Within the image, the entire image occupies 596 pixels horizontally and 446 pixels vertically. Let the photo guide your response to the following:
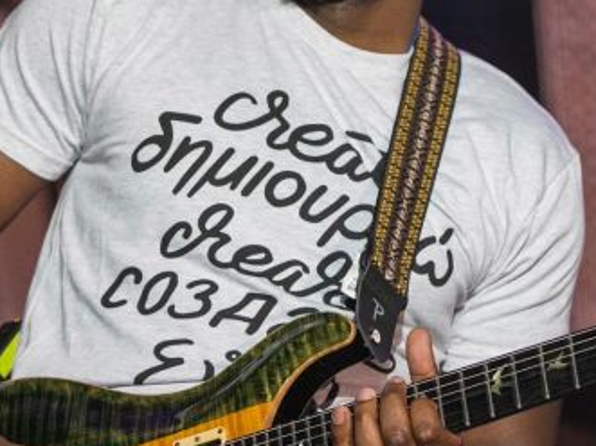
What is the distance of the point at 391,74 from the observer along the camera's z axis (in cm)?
592

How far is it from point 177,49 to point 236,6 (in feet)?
0.72

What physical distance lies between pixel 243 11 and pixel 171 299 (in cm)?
66

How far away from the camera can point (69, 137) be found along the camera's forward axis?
5.63m

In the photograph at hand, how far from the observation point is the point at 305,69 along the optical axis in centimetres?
578

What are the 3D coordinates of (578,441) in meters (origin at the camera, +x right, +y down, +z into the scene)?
(0.82, 0.64, 10.22)

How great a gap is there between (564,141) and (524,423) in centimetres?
61

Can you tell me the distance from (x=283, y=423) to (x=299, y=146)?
62 cm

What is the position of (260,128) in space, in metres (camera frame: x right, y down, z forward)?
(-0.06, -0.15, 5.57)

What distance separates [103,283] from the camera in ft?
17.9

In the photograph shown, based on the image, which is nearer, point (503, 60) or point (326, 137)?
point (326, 137)

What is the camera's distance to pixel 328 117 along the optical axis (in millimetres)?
5703

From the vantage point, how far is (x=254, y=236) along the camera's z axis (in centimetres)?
545

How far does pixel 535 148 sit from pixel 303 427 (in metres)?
1.01

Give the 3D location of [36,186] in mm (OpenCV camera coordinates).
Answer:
(-425, -60, 5696)

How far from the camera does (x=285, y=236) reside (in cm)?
548

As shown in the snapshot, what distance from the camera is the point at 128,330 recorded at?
535cm

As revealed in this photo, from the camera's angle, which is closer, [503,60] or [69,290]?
[69,290]

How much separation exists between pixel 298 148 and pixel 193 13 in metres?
0.34

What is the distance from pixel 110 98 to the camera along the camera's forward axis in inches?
219

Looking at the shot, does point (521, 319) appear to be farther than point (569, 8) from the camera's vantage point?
No
